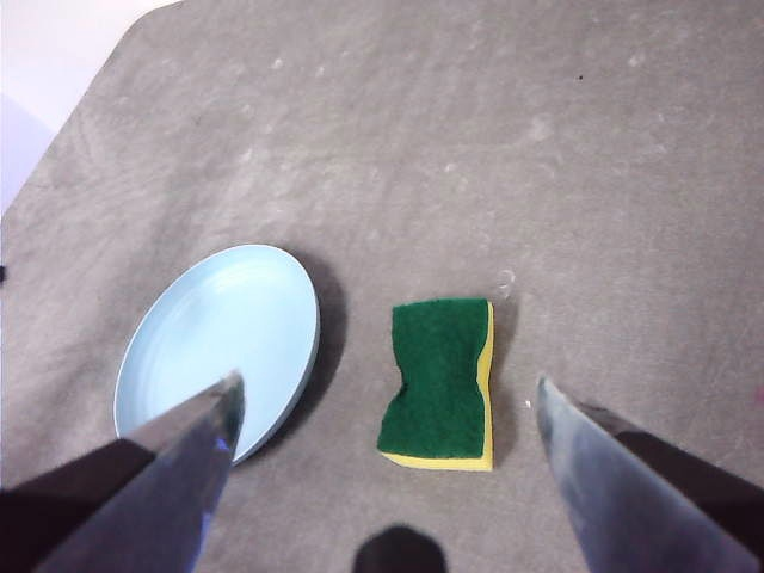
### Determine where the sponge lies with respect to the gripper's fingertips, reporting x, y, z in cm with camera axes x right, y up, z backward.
(2.6, -5.5, -18.2)

